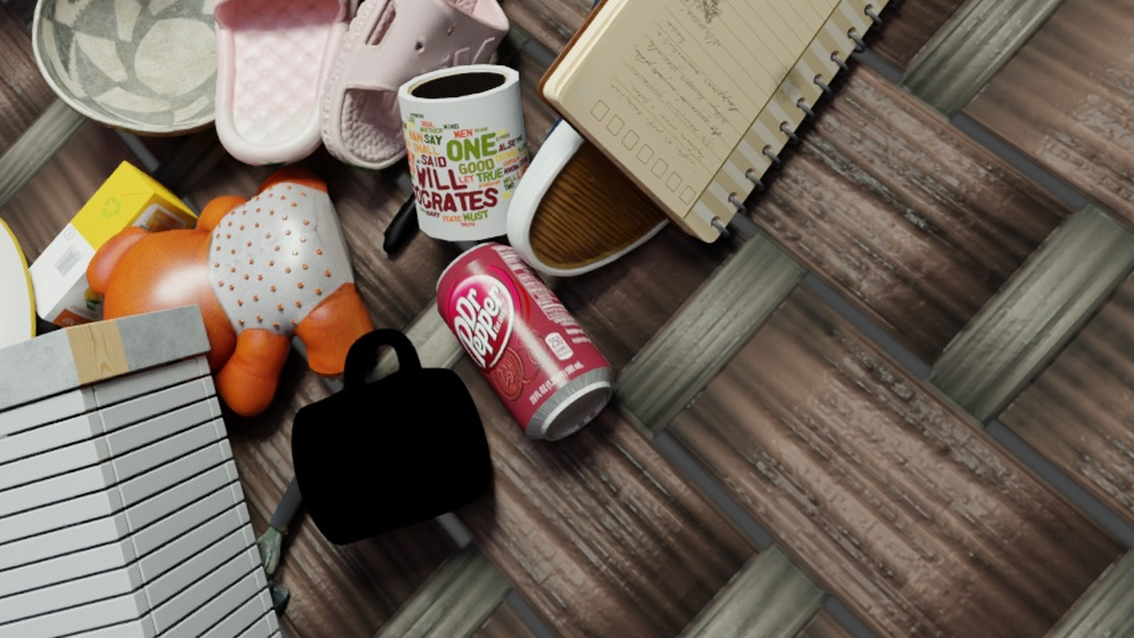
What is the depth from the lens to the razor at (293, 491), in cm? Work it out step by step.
Opposite edges: (328, 379), (276, 612)
Actual size parallel to the image plane ≈ 15.0 cm
Apparent size = sqrt((328 - 276)^2 + (612 - 379)^2) = 239 px
Focal length ≈ 1220 px
Depth = focal length * actual size / apparent size = 1220 * 15.0 / 239 = 76.6 cm
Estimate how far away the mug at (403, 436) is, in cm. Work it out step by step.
Opposite edges: (368, 332), (427, 521)
Actual size parallel to the image plane ≈ 11.9 cm
Apparent size = sqrt((427 - 368)^2 + (521 - 332)^2) = 198 px
Depth = focal length * actual size / apparent size = 1220 * 11.9 / 198 = 73.3 cm
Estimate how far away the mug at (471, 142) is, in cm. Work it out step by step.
Opposite edges: (462, 66), (462, 242)
Actual size parallel to the image plane ≈ 11.1 cm
Apparent size = 242 - 66 = 176 px
Depth = focal length * actual size / apparent size = 1220 * 11.1 / 176 = 76.9 cm
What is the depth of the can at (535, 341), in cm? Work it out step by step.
Opposite edges: (459, 255), (585, 425)
Actual size parallel to the image plane ≈ 12.6 cm
Apparent size = sqrt((585 - 459)^2 + (425 - 255)^2) = 212 px
Depth = focal length * actual size / apparent size = 1220 * 12.6 / 212 = 72.5 cm
